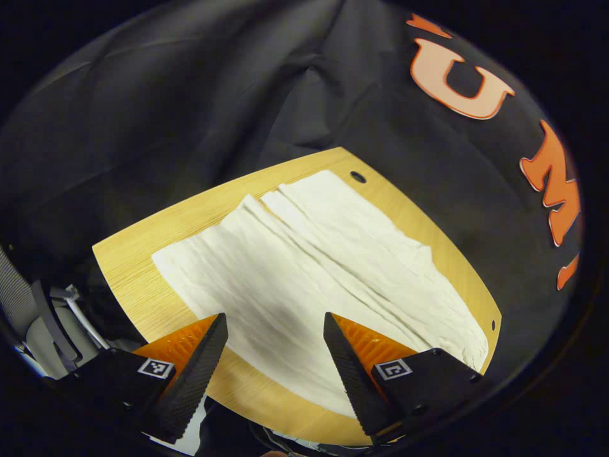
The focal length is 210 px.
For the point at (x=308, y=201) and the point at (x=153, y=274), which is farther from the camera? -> the point at (x=308, y=201)
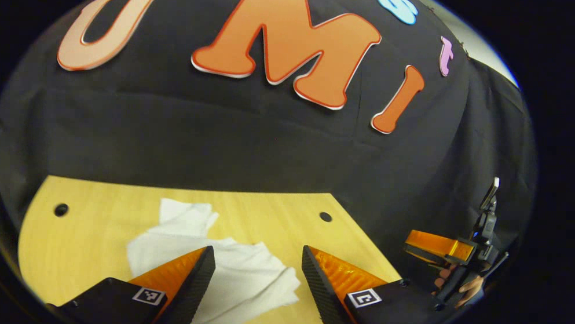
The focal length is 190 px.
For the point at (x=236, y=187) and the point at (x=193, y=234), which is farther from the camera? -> the point at (x=236, y=187)
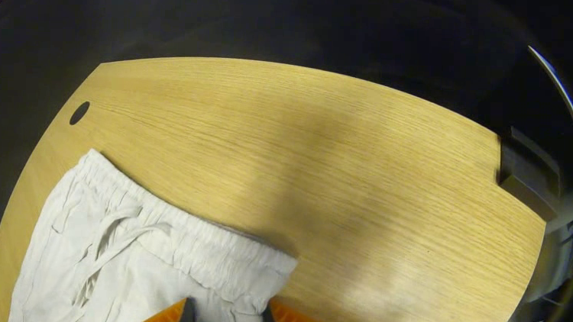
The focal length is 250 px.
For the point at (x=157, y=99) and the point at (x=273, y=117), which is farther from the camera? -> the point at (x=157, y=99)
